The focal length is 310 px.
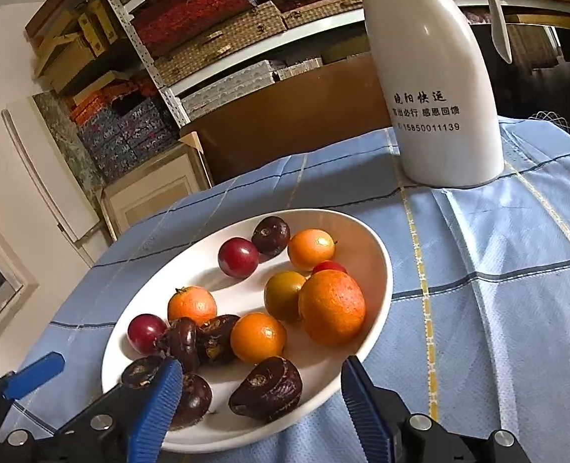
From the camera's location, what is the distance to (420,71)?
26.8cm

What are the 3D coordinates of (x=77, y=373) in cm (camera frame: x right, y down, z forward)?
(-25.6, 16.5, 28.6)

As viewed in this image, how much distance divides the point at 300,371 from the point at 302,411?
56 millimetres

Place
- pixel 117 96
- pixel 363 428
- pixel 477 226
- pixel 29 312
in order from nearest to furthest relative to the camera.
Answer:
pixel 363 428, pixel 477 226, pixel 29 312, pixel 117 96

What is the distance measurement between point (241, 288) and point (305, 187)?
22.9cm

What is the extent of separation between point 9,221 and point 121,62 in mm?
974

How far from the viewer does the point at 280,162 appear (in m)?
0.604

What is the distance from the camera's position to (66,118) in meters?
1.275

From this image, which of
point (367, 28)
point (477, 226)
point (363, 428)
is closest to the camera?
point (363, 428)

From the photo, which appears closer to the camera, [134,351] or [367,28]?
[134,351]

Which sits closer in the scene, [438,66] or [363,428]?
[363,428]

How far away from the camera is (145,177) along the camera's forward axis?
50.33 inches

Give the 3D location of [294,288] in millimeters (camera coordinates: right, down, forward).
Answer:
(7, 39, 211)

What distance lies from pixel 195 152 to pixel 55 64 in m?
0.999

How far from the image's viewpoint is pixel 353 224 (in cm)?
26.3

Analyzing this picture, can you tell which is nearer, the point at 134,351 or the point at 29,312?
the point at 134,351

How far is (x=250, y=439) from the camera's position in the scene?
124 millimetres

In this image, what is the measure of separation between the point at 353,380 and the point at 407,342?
105mm

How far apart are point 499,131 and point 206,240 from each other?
0.379 meters

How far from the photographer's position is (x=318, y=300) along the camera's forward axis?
0.580 feet

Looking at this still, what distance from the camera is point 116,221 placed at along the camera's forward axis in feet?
4.548

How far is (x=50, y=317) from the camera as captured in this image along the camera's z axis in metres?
1.042

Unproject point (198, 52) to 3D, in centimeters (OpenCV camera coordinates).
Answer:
(-31.3, -70.9, 101.5)
